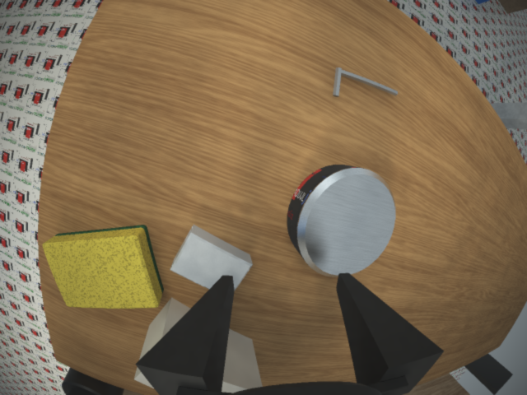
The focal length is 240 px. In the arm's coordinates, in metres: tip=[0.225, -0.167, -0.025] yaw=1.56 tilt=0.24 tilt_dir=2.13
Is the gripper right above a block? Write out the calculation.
Block: pixel (210, 259)
Going straight down, the gripper lands at: (271, 253)
Error right in the image ≈ -0.049 m
Error up in the image ≈ 0.009 m, ignoring height (the point only appears below the landing spot because of the viewpoint)
Image right, in the arm's axes = (cos(yaw), sin(yaw)) = (cos(1.56), sin(1.56)) = (0.011, 1.000)
Image up, in the arm's axes = (-sin(yaw), cos(yaw)) = (-1.000, 0.011)
Move = error right · image right + error up · image up = -0.049 · (0.011, 1.000) + 0.009 · (-1.000, 0.011) = (-0.010, -0.049) m
New position = tip + move = (0.225, -0.167) + (-0.010, -0.049) = (0.215, -0.216) m
Distance to move = √((-0.010)² + (-0.049)²) = 0.050 m
Lined up (within 0.02 m)? 0.050 ≥ 0.02, so no
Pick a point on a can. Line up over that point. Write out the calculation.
Can: pixel (341, 219)
Going straight down, the gripper lands at: (271, 253)
Error right in the image ≈ 0.042 m
Error up in the image ≈ 0.037 m
Image right, in the arm's axes = (cos(yaw), sin(yaw)) = (cos(1.56), sin(1.56)) = (0.011, 1.000)
Image up, in the arm's axes = (-sin(yaw), cos(yaw)) = (-1.000, 0.011)
Move = error right · image right + error up · image up = 0.042 · (0.011, 1.000) + 0.037 · (-1.000, 0.011) = (-0.037, 0.042) m
New position = tip + move = (0.225, -0.167) + (-0.037, 0.042) = (0.188, -0.125) m
Distance to move = √((-0.037)² + 0.042²) = 0.056 m
Already lined up (within 0.02 m)? 0.056 ≥ 0.02, so no
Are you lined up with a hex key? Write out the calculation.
Hex key: pixel (360, 79)
Going straight down, the gripper lands at: (271, 253)
Error right in the image ≈ 0.075 m
Error up in the image ≈ 0.144 m
Image right, in the arm's axes = (cos(yaw), sin(yaw)) = (cos(1.56), sin(1.56)) = (0.011, 1.000)
Image up, in the arm's axes = (-sin(yaw), cos(yaw)) = (-1.000, 0.011)
Move = error right · image right + error up · image up = 0.075 · (0.011, 1.000) + 0.144 · (-1.000, 0.011) = (-0.143, 0.077) m
New position = tip + move = (0.225, -0.167) + (-0.143, 0.077) = (0.082, -0.090) m
Distance to move = √((-0.143)² + 0.077²) = 0.162 m
Lined up (within 0.02 m)? 0.162 ≥ 0.02, so no
